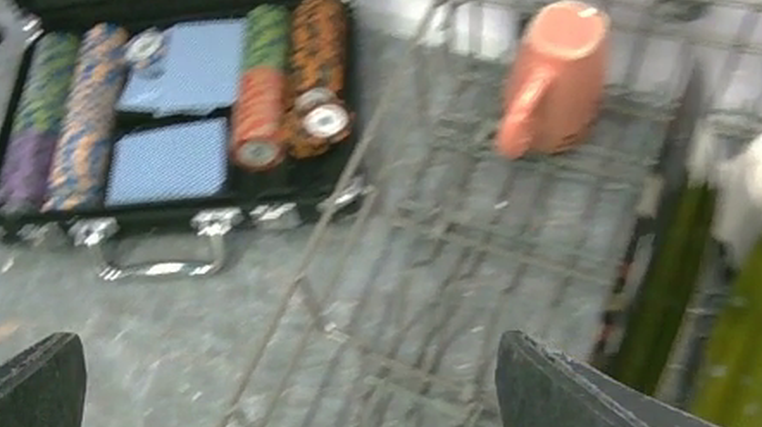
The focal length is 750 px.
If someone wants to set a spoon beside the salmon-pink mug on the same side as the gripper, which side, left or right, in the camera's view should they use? left
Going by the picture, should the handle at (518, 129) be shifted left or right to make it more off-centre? right
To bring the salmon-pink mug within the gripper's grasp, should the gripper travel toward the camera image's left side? no
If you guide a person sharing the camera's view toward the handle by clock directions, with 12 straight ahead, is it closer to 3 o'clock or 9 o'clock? 3 o'clock
